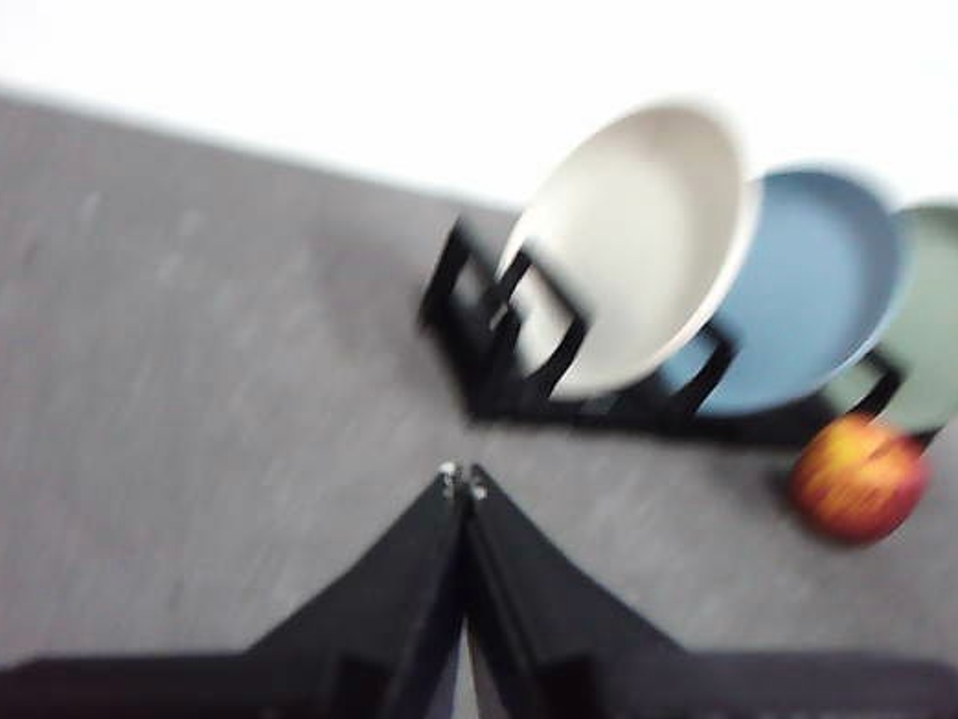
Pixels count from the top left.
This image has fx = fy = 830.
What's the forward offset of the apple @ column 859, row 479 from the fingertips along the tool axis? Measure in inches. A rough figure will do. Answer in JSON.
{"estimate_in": 13}
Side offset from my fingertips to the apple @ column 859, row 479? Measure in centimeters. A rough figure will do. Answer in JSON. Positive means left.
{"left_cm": -24}
